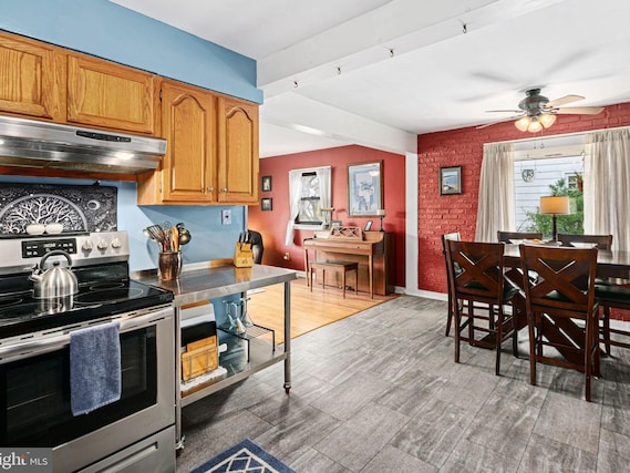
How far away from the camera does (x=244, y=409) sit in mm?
2387

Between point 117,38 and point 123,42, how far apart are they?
3cm

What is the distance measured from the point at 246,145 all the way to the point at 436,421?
225 cm

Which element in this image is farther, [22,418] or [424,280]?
[424,280]

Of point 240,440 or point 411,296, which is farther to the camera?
point 411,296

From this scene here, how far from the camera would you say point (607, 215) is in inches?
150

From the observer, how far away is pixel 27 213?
77.7 inches

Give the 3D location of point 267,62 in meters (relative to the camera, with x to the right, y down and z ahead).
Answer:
(-0.35, -1.30, 2.73)

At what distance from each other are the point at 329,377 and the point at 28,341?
6.47ft

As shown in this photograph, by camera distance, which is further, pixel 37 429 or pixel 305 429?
pixel 305 429

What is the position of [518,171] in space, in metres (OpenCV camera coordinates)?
(2.61, -0.83, 4.53)

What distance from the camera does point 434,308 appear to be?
473 centimetres

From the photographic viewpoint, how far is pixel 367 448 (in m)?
1.96

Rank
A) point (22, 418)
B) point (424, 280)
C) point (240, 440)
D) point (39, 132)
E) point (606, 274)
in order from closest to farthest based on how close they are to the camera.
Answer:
point (22, 418) → point (39, 132) → point (240, 440) → point (606, 274) → point (424, 280)

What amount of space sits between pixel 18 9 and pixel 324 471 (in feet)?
8.82

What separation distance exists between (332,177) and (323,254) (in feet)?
4.56

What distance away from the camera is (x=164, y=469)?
181cm

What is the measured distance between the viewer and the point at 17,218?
1937mm

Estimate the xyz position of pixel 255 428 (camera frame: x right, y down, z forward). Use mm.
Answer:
(-353, 1141, 2175)

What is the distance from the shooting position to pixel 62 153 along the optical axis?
6.12 ft

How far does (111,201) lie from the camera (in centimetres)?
227

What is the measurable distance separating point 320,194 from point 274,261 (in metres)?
1.88

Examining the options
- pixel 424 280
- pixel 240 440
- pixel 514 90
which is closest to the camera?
pixel 240 440
